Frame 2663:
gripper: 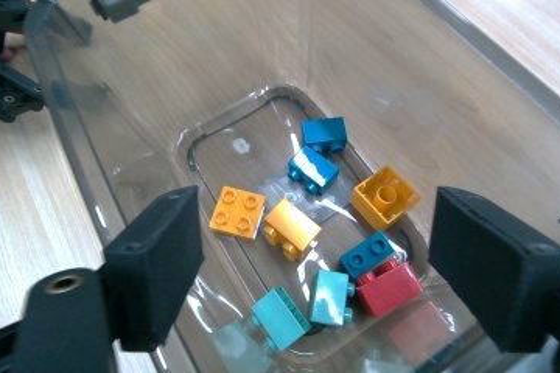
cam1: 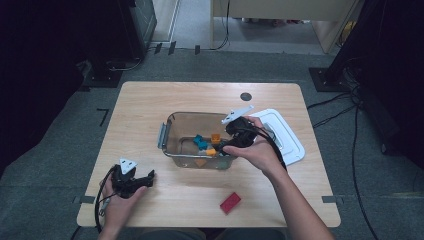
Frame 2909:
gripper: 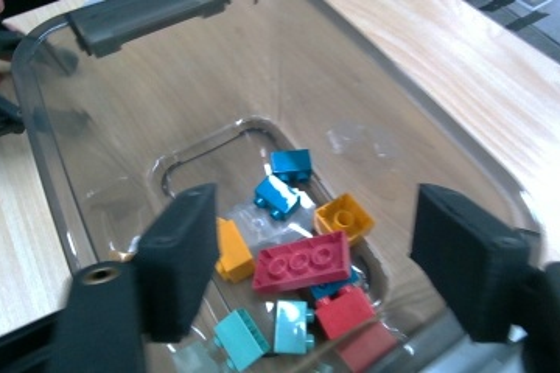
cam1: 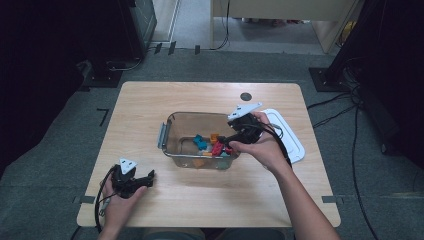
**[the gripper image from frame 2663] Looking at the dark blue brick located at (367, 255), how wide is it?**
approximately 1.6 cm

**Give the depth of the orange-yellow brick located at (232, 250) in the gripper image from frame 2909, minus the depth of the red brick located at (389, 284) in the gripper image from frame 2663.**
4.2 cm

